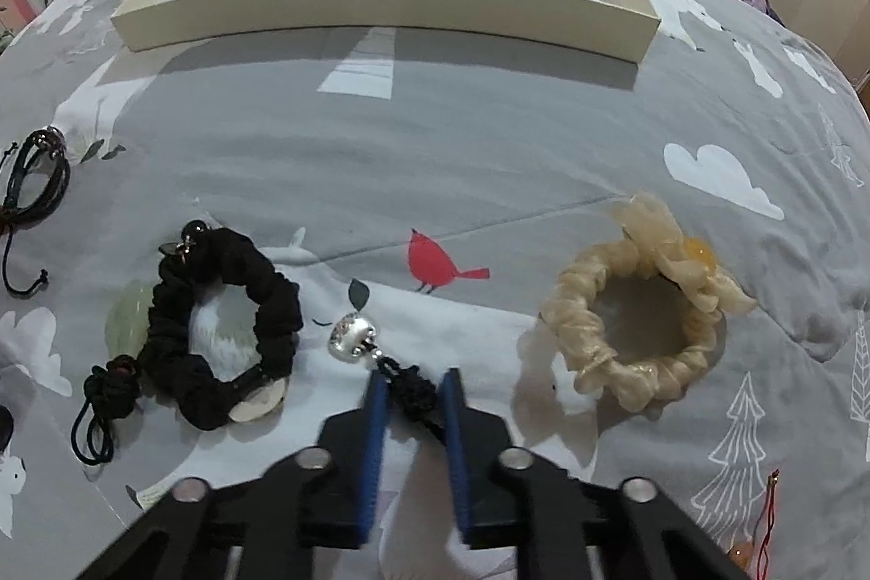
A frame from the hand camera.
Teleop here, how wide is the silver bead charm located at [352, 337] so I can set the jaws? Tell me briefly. Around 1.5 cm, I'd say.
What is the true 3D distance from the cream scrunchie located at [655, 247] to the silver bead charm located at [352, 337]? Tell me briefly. ~10.7 cm
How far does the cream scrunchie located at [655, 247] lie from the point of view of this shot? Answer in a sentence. It's about 12.1 cm away.
